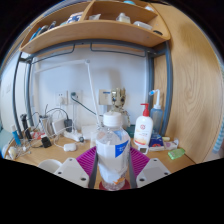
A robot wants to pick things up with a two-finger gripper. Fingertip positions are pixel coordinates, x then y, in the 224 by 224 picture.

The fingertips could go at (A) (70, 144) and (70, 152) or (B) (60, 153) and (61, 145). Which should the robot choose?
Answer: A

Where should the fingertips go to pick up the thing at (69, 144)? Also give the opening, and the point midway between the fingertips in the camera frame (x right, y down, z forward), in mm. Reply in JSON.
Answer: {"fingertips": [[62, 148], [79, 149]], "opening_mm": 83, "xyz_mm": [-181, 160, 317]}

